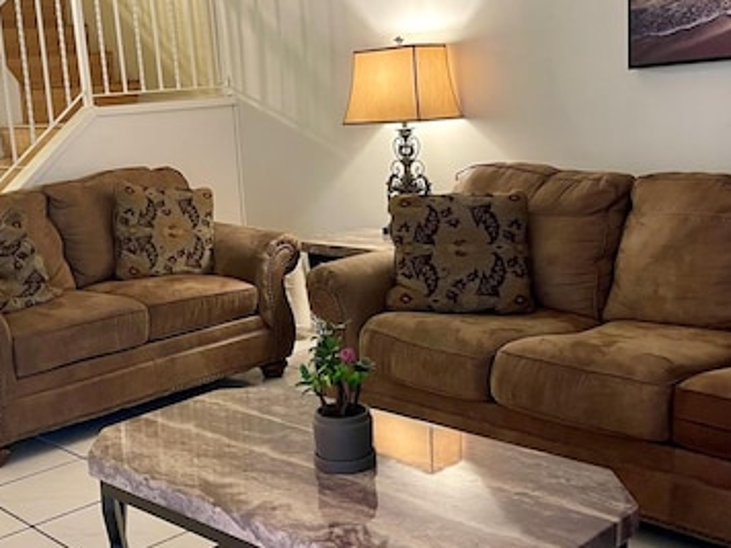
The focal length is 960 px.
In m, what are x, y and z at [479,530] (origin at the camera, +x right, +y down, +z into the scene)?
(0.20, 0.45, 1.69)

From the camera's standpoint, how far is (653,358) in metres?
2.53

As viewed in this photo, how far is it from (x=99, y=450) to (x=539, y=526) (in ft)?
3.32

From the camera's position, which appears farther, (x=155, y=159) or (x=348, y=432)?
(x=155, y=159)

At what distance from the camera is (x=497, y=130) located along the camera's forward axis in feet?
12.9

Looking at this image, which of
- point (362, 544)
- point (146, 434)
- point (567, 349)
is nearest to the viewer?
point (362, 544)

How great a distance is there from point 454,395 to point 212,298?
52.2 inches

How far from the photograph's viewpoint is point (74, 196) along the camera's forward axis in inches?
161

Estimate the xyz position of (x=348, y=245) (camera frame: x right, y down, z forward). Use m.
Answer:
(-0.07, -0.11, 3.79)

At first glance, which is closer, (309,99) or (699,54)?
(699,54)

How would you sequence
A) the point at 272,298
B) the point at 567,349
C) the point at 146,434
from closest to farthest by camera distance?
the point at 146,434 < the point at 567,349 < the point at 272,298

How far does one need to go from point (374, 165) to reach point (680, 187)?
1.69 metres

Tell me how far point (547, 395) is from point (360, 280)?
0.86 m

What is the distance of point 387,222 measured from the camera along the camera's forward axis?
4.39 m

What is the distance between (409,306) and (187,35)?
2.83m

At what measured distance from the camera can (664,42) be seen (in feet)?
10.9

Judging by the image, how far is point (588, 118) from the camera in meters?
3.62

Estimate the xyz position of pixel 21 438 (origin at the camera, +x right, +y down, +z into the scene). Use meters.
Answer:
(-1.22, 0.58, 3.36)

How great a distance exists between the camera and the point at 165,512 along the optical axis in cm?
197

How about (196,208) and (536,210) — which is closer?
(536,210)

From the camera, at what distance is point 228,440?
218 cm

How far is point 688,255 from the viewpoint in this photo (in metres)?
2.92

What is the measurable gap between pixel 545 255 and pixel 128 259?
1.79 meters
